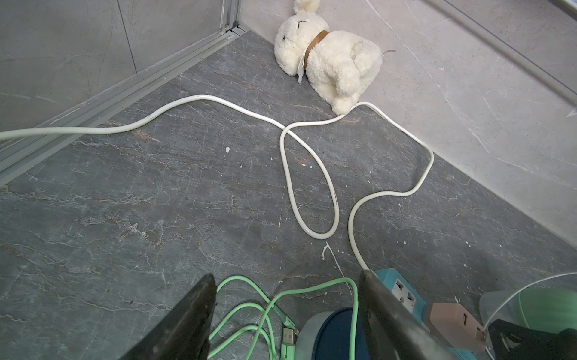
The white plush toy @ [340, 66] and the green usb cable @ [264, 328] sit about 0.41 m from each other.
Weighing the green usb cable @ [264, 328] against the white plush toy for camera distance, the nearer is the green usb cable.
